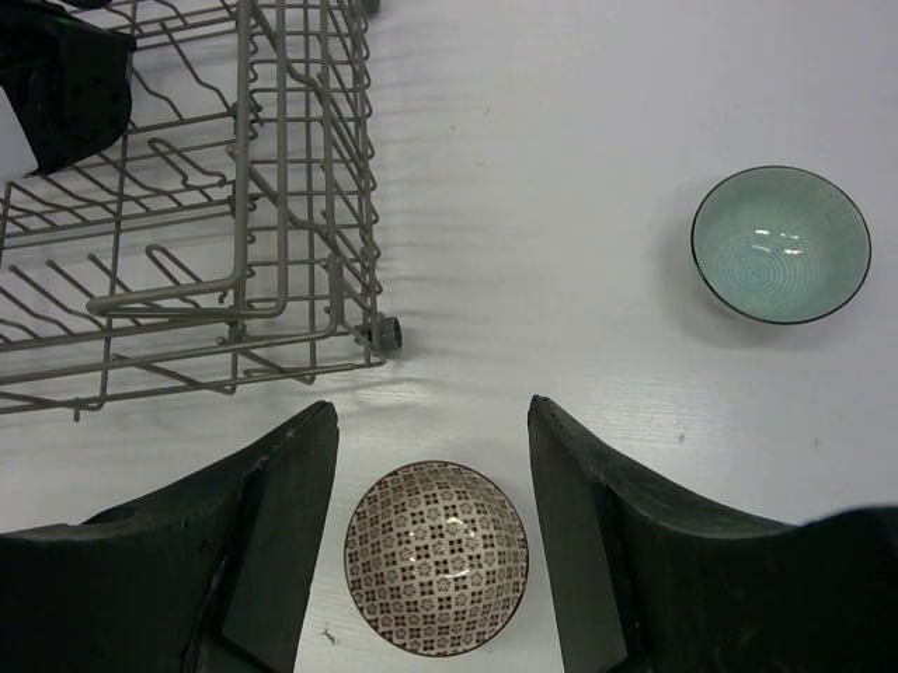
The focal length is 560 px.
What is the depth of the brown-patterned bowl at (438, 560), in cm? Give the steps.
True size ≈ 11.5 cm
Edge pixels: (345, 558), (528, 558)
Size in pixels = 528 − 345 = 183 px
Distance = focal length × true size ÷ size in pixels = 560 × 11.5 ÷ 183 = 35.2 cm
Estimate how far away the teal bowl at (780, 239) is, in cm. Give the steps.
True size ≈ 10.7 cm
Edge pixels: (781, 167), (781, 323)
Size in pixels = 323 − 167 = 156 px
Distance = focal length × true size ÷ size in pixels = 560 × 10.7 ÷ 156 = 38.4 cm
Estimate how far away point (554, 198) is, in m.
0.453
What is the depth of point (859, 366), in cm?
39.2
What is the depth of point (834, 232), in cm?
37.4
